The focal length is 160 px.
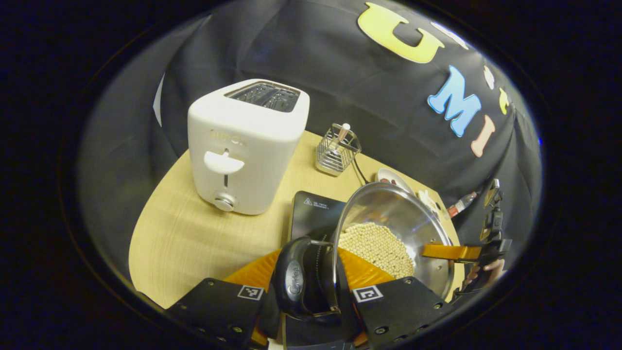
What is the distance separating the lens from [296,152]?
410mm

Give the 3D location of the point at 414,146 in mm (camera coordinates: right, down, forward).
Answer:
(461, -166, 565)

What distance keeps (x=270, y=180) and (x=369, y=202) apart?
15.7 cm

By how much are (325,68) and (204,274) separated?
1.969 ft

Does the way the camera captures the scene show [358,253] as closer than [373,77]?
Yes

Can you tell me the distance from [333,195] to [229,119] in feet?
0.955

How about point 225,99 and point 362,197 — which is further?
point 362,197

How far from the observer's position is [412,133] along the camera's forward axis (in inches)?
20.59

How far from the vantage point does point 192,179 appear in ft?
0.736

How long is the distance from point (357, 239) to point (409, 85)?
0.576 m

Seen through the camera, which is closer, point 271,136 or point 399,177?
point 271,136

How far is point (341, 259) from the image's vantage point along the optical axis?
0.376 ft

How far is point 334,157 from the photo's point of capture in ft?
1.243

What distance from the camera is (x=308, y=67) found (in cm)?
35.2

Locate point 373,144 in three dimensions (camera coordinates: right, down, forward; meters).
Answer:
(0.252, -0.156, 0.571)

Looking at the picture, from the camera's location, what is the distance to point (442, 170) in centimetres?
66.6

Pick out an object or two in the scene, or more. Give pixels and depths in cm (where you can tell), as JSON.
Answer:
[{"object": "white toaster", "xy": [245, 145], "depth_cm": 12.5}, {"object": "wooden desk", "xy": [184, 237], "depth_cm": 15.8}, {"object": "steel pot", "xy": [388, 218], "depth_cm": 25.3}, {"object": "wire basket", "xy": [336, 151]}]

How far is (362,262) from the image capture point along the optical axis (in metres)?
0.105
